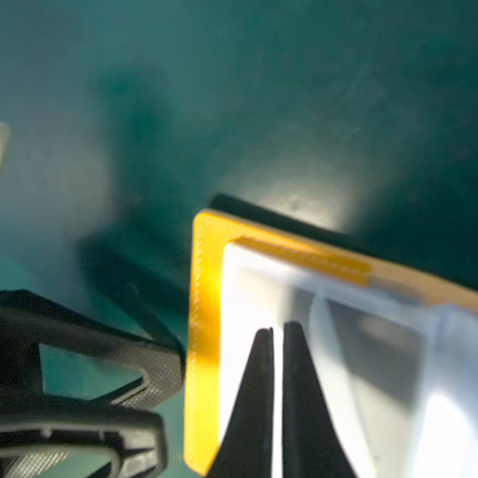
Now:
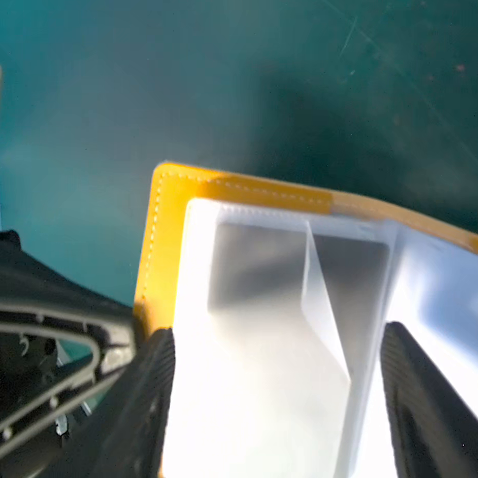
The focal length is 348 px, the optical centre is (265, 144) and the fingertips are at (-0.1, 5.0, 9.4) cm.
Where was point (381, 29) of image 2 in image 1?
[401, 81]
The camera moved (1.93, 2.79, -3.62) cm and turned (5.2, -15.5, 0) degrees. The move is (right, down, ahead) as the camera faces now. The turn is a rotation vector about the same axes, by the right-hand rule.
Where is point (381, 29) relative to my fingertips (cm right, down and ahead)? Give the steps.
Same point in image 1: (401, 81)
Lens distortion: small
Without the rotation = (401, 81) rotated by (-5.2, 15.5, 0) degrees = (523, 106)
Parallax in x = 523 - 381 = 142 px
Pixels from centre = 523 - 265 = 258 px
Depth = (focal length × move right - pixels from centre × move ahead) / parallax = (348 × 1.93 - 258 × (-3.62)) / 142 = (671.64 - (-933.96)) / 142 = 1605.6 / 142 = 11.3 cm
Right of the camera ≈ 3.8 cm
Down from the camera ≈ -3.5 cm
Offset = (right, down, depth) - fingertips = (3.8, -3.5, 11.3) - (-0.1, 5.0, 9.4) = (3.9, -8.5, 1.9) cm
Between the fingers? no
